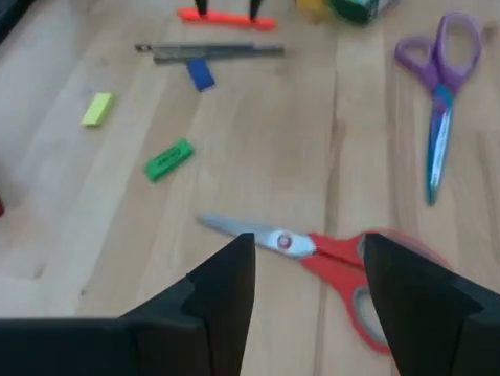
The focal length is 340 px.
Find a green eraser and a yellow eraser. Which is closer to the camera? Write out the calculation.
Green eraser: pixel (165, 161), depth ≈ 31.4 cm
Yellow eraser: pixel (103, 102), depth ≈ 37.3 cm
Compare the depths: 31.4 < 37.3
Closer: green eraser
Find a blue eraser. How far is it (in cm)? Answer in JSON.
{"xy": [198, 68], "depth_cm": 37.1}
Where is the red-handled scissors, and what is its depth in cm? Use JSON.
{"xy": [331, 256], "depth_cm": 23.9}
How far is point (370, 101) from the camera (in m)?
0.312
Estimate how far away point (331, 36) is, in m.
0.367
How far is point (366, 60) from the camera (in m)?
0.339
